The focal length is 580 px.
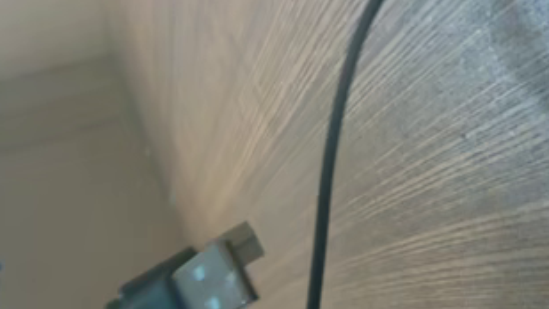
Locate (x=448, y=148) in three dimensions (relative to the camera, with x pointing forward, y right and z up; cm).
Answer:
(17.8, 5.5, 0.2)

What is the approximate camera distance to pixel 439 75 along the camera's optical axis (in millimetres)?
170

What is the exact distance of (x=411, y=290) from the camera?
23.6cm

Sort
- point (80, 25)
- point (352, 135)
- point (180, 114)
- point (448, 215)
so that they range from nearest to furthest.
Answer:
point (448, 215) < point (352, 135) < point (180, 114) < point (80, 25)

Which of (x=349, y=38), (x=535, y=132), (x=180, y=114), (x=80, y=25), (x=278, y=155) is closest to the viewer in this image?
(x=535, y=132)

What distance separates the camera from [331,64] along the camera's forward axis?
23.6cm

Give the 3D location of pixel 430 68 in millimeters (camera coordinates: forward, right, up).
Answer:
(173, 48, 26)

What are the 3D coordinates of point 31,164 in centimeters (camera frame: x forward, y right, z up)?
(93.7, -37.2, -1.6)

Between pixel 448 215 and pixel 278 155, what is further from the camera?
pixel 278 155

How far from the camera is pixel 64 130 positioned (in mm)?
955

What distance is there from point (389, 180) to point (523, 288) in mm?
71

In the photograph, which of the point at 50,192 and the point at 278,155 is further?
the point at 50,192

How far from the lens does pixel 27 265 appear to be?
90.0 cm

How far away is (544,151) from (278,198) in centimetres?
24.5

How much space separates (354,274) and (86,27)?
0.722 metres

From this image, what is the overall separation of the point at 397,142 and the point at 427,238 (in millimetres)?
38

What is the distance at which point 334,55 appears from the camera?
23.0 centimetres

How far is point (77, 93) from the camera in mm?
969

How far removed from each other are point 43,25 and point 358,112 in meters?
0.736

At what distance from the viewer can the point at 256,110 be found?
1.152 feet

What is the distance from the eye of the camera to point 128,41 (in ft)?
2.449

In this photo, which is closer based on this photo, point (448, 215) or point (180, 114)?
point (448, 215)

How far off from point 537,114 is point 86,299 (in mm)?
865
